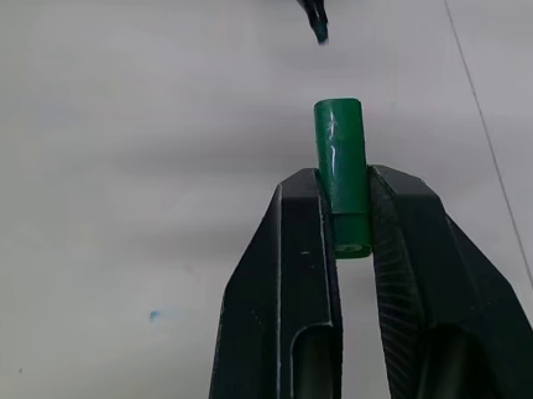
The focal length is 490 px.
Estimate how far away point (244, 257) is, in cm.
7.1
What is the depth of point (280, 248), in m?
0.07
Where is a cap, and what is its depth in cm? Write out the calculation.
Location: (339, 168)
Endpoints: (336, 99), (350, 258)
Span in the image = √((350 - 336)² + (258 - 99)²) = 160 px
Real span ≈ 3.2 cm
Distance from the camera = focal length × real span / span in the image = 490 × 3.2 / 160 = 9.8 cm
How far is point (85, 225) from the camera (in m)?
0.20
